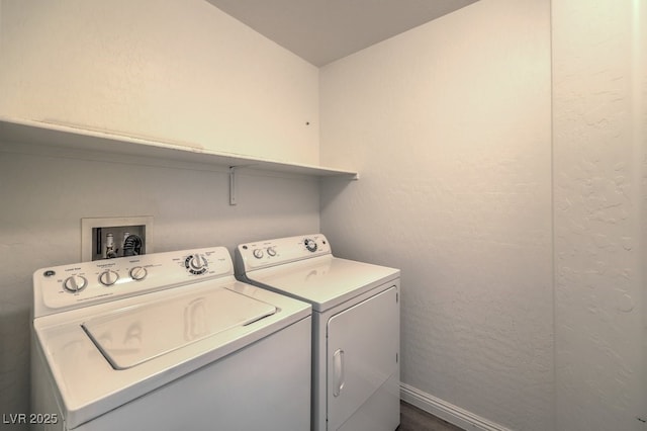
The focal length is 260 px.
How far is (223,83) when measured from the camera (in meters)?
1.69

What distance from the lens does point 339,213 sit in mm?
2258

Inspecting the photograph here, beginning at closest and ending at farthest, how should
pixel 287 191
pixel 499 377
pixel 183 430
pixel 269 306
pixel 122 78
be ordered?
pixel 183 430
pixel 269 306
pixel 122 78
pixel 499 377
pixel 287 191

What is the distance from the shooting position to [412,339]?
1.85 meters

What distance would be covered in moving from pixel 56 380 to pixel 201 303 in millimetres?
518

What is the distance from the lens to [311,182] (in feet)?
7.61

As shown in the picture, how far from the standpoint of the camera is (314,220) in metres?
2.37

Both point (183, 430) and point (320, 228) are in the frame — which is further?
point (320, 228)

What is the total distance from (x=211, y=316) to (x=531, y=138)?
177 cm

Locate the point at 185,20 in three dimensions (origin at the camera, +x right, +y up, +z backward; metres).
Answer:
(-0.79, 1.11, -1.50)

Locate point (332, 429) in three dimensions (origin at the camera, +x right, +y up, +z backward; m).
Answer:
(0.04, -0.93, -1.15)

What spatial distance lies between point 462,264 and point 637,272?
71cm

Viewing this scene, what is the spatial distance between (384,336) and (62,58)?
2.04 meters

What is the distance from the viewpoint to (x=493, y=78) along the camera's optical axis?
4.96 feet

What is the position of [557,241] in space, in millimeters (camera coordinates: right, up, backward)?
(1113, -123, -1251)

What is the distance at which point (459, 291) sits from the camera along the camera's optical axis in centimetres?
166

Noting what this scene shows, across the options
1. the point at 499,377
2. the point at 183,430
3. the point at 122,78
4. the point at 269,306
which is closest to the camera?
the point at 183,430

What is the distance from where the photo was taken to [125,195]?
130 cm

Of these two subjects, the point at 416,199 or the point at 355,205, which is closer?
the point at 416,199

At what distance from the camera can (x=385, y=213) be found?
1985mm

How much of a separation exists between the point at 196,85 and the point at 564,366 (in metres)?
2.41

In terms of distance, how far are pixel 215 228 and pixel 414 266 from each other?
136 cm

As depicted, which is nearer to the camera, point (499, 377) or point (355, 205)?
point (499, 377)
